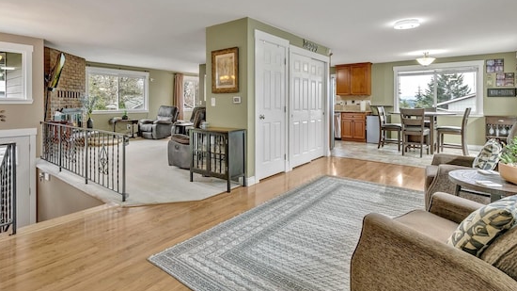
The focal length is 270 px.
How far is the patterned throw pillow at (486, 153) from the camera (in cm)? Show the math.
Endpoints: (495, 139), (482, 169)
Real span: about 28.4 cm
Span in the image = sqrt((495 - 482)^2 + (169 - 139)^2) = 33 px
Depth = focal length * real span / span in the image = 270 * 28.4 / 33 = 232.4 cm
